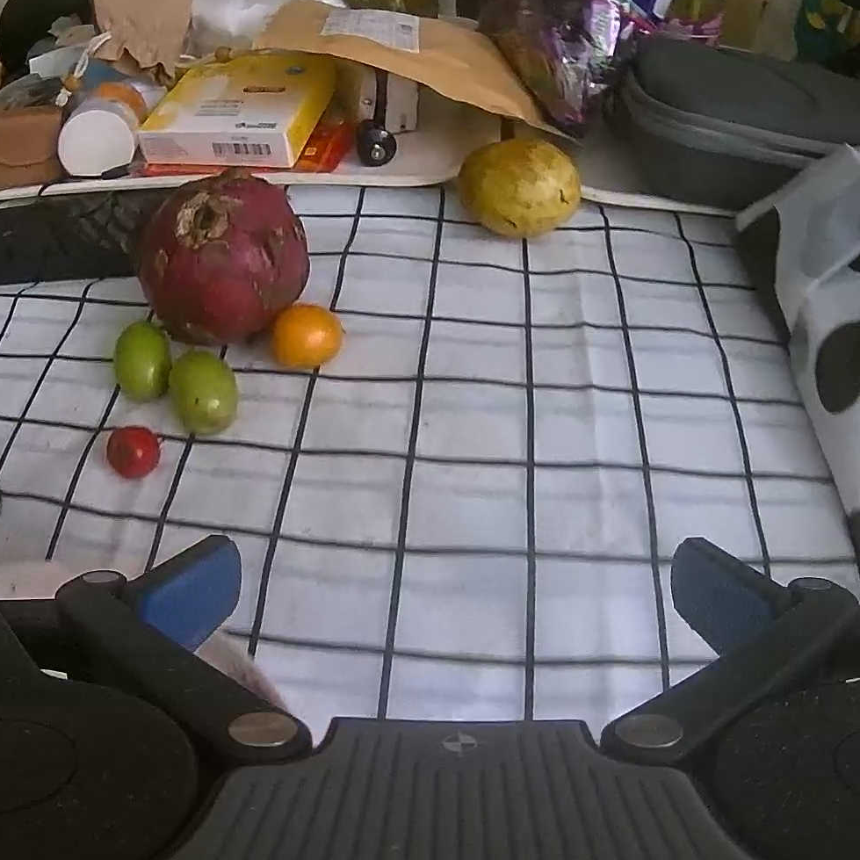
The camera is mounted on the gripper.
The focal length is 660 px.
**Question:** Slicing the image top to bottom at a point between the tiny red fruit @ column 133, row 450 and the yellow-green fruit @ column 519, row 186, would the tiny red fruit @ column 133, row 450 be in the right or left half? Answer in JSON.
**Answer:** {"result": "left"}

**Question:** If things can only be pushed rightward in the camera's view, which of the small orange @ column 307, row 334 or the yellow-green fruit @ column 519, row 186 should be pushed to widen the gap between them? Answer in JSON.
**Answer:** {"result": "the yellow-green fruit"}

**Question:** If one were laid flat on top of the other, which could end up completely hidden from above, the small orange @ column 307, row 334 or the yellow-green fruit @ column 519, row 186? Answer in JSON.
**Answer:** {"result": "the small orange"}

